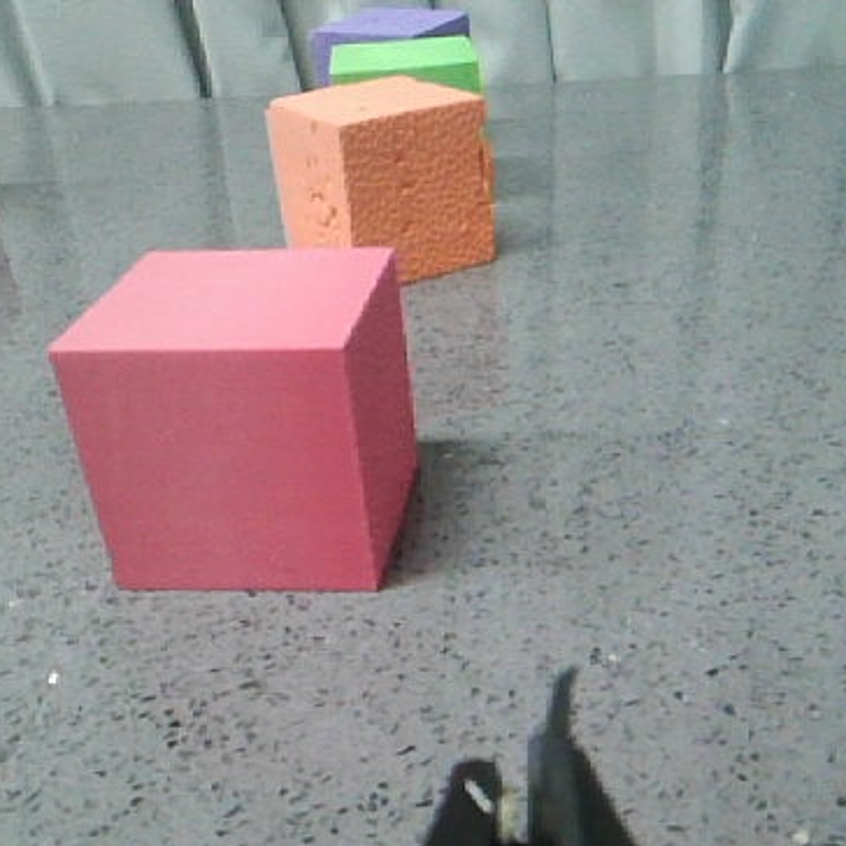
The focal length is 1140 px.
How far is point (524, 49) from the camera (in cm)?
71.5
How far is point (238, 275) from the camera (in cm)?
26.6
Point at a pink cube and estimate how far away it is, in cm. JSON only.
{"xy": [233, 382], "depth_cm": 23.4}
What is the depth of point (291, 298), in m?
0.25
